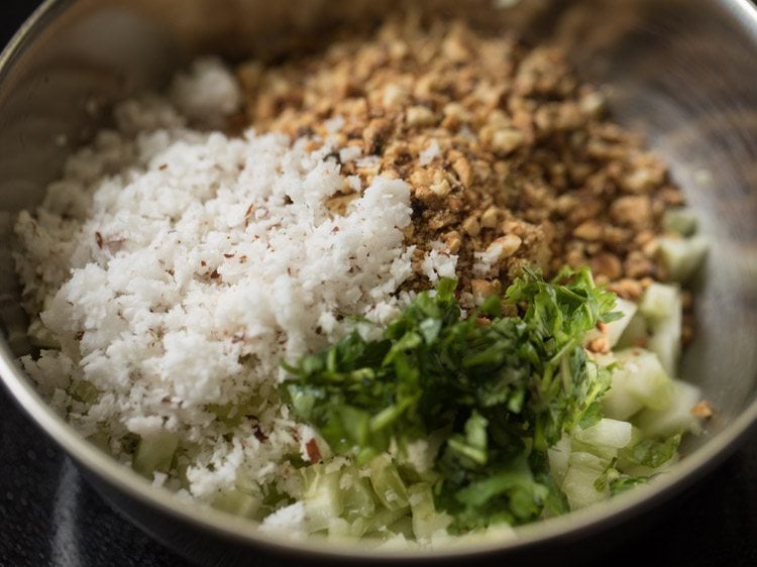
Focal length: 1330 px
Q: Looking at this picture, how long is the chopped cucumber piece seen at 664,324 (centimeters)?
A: 2.1cm
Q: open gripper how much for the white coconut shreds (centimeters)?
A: 7.0cm
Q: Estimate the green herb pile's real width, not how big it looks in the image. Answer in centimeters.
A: 5.7cm
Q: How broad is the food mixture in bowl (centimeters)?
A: 13.4cm
